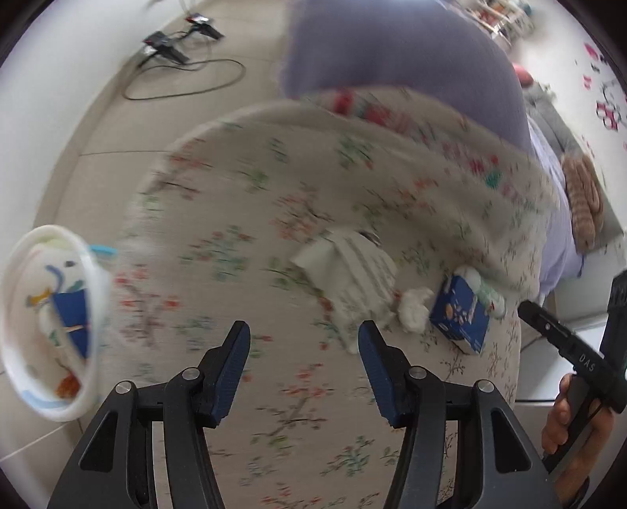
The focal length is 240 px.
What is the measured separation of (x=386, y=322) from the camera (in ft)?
0.67

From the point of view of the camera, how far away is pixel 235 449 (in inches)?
5.18

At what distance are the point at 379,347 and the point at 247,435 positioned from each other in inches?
5.21

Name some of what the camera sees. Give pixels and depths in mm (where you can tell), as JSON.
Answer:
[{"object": "purple cushion", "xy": [396, 49]}, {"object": "folded pale napkin", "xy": [348, 266], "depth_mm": 193}, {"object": "blue carton", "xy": [461, 313], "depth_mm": 223}, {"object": "white bin", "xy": [48, 334]}, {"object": "floral-covered seat", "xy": [242, 218], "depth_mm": 188}, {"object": "crumpled white tissue", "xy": [413, 308], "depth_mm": 206}]

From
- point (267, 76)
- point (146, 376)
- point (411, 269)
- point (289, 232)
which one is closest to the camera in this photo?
point (146, 376)

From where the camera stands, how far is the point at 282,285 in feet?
0.61

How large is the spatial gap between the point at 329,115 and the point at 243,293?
146 millimetres

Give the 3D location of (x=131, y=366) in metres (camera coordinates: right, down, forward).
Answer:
(-0.129, 0.079, 0.123)

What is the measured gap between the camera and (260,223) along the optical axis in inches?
7.58

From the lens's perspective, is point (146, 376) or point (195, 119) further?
point (195, 119)

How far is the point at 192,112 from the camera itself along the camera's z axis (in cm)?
55.9

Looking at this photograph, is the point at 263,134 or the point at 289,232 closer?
the point at 263,134

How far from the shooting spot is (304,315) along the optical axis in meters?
0.19

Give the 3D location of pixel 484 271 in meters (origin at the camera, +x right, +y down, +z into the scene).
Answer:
(0.206, 0.018, 0.239)

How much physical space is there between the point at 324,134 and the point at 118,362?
0.746 feet

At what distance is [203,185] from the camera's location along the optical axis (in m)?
0.18

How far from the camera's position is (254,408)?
0.488 ft

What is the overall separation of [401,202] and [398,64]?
0.12m
